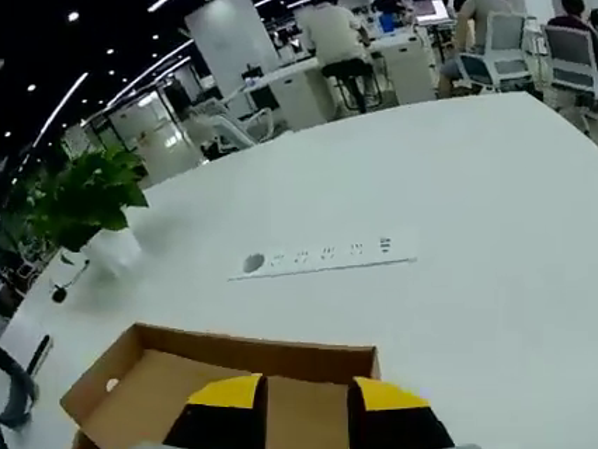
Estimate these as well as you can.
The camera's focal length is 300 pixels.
(1) Not the pixel distance, the real one: how far is the lid located at (156, 389) from the potted plant located at (84, 198)? No need to be exact. Reply in plain English.
Solution: The segment joining the lid located at (156, 389) and the potted plant located at (84, 198) has a length of 0.51 meters.
(2) Less than 0.1 meters from the camera: is that where the spot at (271, 406) is? Write 1 for yes and 0 for no.
Solution: 0
(3) Pick the nearer of the potted plant located at (84, 198) and the white table located at (499, 270). Reply in plain English.
Solution: Depth-wise, of the potted plant located at (84, 198) and the white table located at (499, 270), the nearer is the white table.
